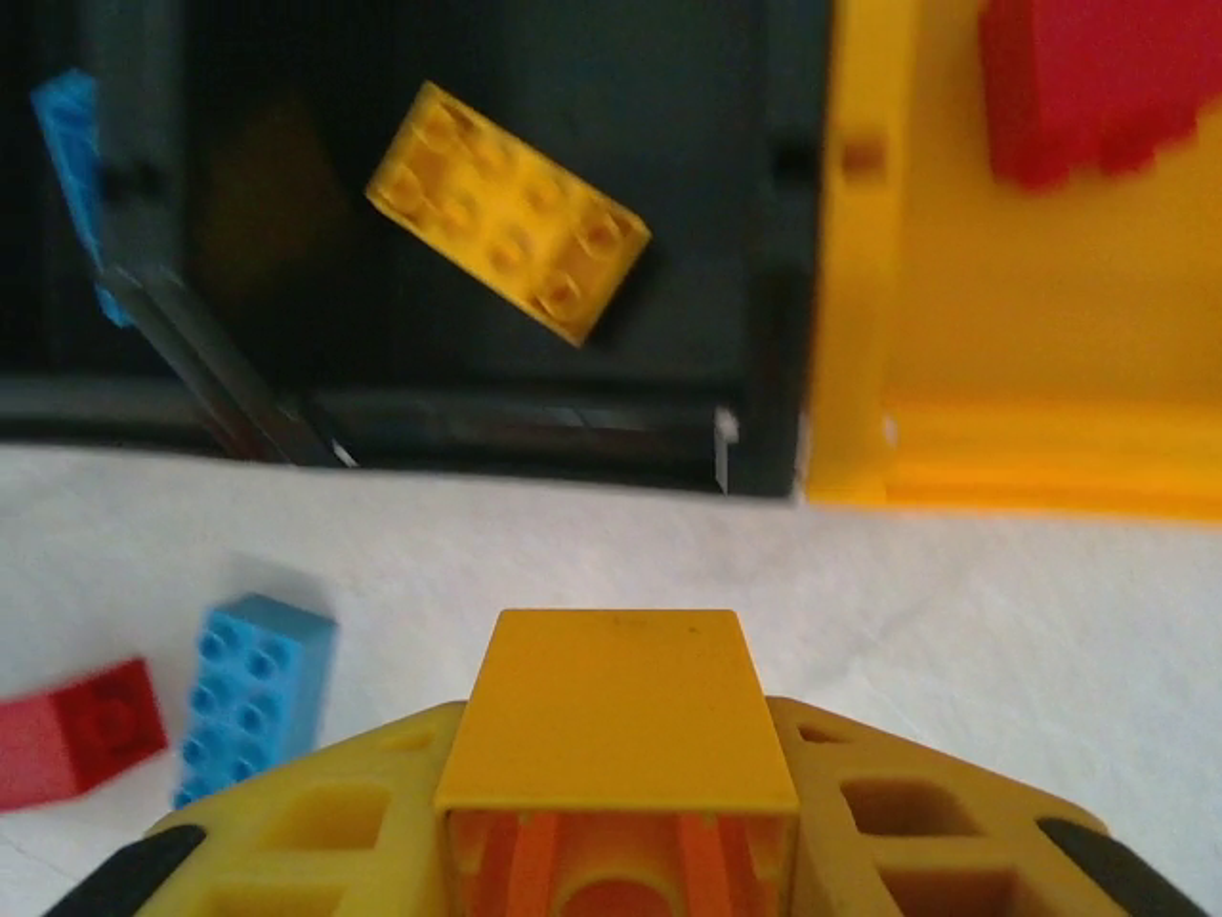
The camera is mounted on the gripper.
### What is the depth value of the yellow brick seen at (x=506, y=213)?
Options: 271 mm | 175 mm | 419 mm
175 mm

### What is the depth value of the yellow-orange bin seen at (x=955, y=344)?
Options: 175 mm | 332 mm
175 mm

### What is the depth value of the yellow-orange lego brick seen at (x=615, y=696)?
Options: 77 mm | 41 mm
77 mm

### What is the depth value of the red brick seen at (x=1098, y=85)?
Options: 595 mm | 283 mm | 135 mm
135 mm

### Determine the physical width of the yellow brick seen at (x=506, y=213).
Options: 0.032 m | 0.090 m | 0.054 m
0.032 m

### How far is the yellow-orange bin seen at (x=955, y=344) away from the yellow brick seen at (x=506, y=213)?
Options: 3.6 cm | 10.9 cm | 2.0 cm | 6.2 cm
10.9 cm

